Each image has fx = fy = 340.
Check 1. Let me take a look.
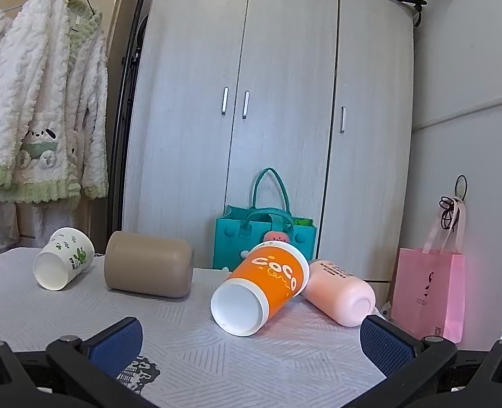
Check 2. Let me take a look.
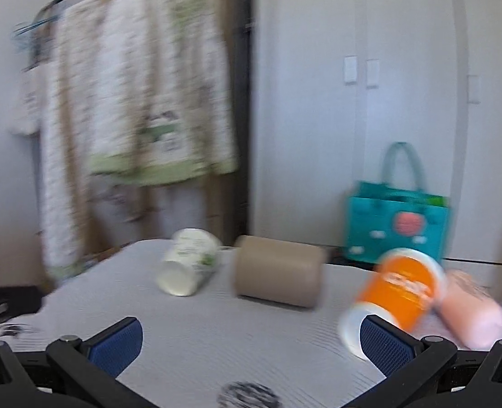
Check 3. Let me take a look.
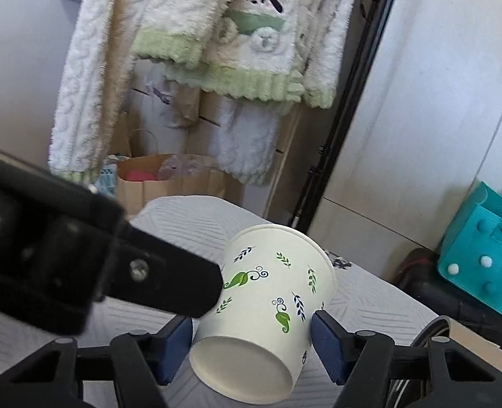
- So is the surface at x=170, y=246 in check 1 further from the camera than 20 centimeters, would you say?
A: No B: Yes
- B
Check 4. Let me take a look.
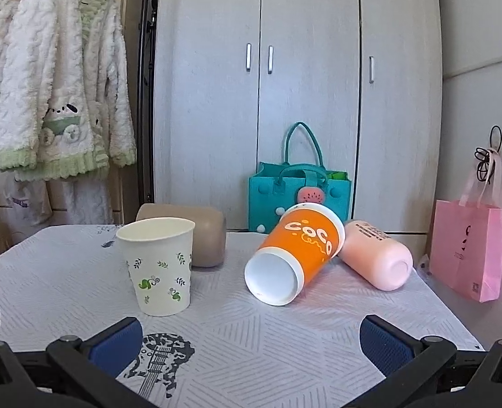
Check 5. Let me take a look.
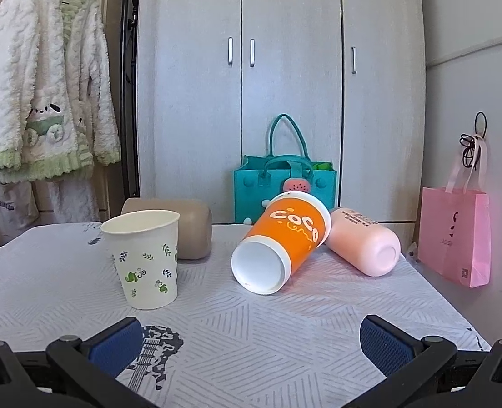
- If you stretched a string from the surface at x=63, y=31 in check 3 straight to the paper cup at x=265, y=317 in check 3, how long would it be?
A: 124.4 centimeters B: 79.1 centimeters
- A
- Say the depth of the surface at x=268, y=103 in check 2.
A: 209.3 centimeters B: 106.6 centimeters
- B
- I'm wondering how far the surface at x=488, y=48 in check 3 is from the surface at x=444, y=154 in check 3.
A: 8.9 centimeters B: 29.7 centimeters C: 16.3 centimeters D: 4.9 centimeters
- B
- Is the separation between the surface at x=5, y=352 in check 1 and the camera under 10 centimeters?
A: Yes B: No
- A
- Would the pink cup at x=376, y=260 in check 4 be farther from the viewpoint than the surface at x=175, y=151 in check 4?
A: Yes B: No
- B
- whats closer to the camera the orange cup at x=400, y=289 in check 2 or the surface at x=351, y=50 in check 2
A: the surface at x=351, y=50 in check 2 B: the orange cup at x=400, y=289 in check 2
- B
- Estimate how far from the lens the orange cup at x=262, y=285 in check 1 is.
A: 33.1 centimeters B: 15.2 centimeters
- A
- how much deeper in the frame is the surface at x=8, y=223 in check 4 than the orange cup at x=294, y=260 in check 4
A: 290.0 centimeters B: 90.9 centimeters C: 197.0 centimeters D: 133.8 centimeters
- B
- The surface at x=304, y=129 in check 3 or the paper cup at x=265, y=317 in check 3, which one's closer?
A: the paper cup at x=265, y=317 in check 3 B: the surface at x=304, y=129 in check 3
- A
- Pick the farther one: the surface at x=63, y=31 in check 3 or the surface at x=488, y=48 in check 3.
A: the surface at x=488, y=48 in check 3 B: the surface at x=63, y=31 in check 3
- B
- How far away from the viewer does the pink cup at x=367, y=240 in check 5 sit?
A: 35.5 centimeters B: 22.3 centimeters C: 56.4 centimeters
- A
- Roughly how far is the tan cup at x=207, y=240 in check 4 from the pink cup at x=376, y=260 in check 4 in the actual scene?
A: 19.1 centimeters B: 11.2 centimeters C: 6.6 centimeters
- A
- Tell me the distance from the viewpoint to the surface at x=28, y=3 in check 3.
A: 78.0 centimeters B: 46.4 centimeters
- A
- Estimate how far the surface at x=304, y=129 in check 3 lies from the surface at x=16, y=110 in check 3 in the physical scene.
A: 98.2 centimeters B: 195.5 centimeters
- A
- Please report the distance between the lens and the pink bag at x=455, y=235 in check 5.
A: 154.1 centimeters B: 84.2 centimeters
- B
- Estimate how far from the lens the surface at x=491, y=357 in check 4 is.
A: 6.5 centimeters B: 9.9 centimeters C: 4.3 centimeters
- A
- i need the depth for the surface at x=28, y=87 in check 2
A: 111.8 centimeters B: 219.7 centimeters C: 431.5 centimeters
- A
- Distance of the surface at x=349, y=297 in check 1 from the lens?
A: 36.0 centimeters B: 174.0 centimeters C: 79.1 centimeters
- A
